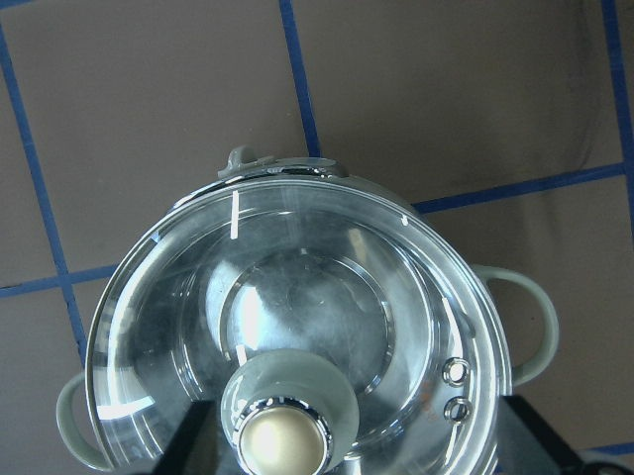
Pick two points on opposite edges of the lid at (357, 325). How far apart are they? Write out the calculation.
Physical size ≈ 22.7 cm
Edge pixels: (95, 315), (501, 331)
Apparent size = √((501 − 95)² + (331 − 315)²) = 406 px
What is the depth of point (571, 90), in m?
0.355
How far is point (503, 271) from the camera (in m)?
0.259
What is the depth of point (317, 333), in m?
0.320
